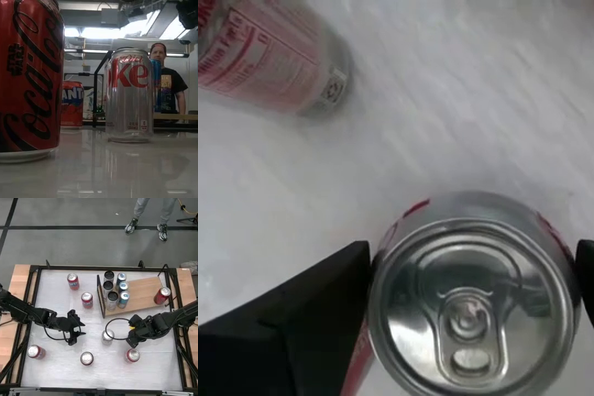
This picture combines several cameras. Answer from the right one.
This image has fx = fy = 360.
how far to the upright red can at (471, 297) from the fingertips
About 0.016 metres.
